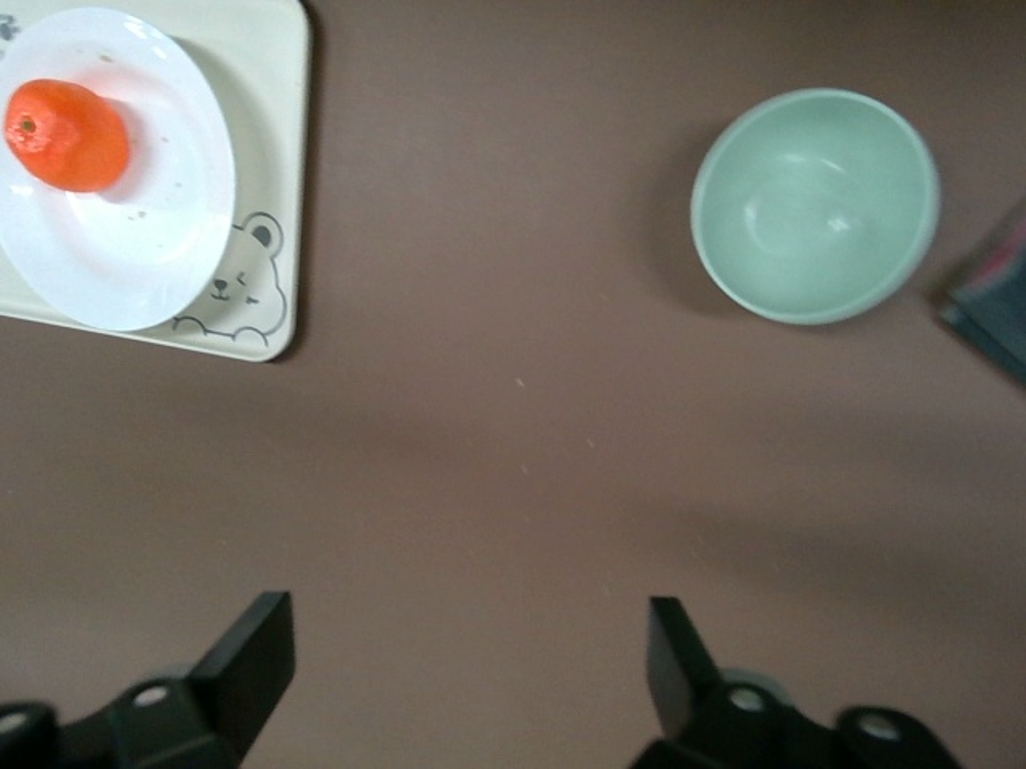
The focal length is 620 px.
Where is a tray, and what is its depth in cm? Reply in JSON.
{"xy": [247, 44], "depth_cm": 44.0}
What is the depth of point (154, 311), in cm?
49.7
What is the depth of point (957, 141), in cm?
35.4
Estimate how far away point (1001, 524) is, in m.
0.38
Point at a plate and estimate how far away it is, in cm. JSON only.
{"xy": [119, 257], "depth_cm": 49.8}
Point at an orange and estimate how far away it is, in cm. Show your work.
Location: (66, 135)
Endpoints: (44, 181), (89, 90)
Apparent size = sqrt((89 - 44)^2 + (181 - 90)^2) = 102 px
Physical size ≈ 7.3 cm
Distance from the camera = focal length * physical size / apparent size = 620 * 7.3 / 102 = 44.4 cm
